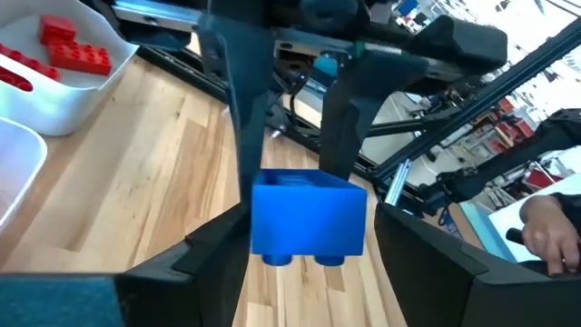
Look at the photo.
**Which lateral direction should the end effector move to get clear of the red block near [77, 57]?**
right

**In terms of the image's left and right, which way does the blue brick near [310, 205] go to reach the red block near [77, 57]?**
left

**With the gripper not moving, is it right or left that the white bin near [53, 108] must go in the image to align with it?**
right

